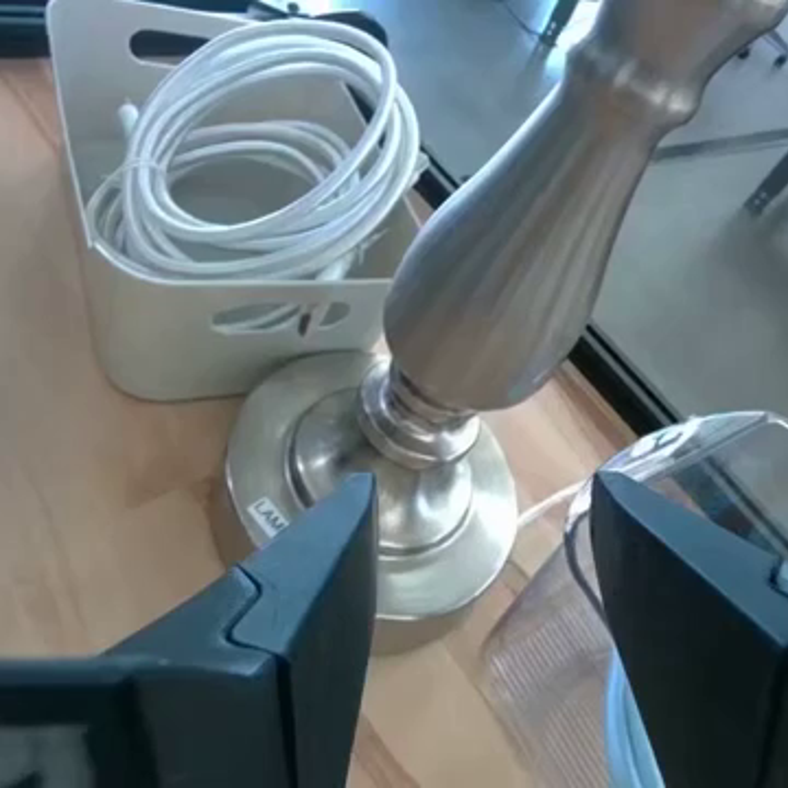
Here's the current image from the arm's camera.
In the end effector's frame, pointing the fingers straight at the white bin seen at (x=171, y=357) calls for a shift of 11.7 centimetres left and 3.3 centimetres down.
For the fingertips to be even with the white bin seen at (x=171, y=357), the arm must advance 18.0 centimetres.
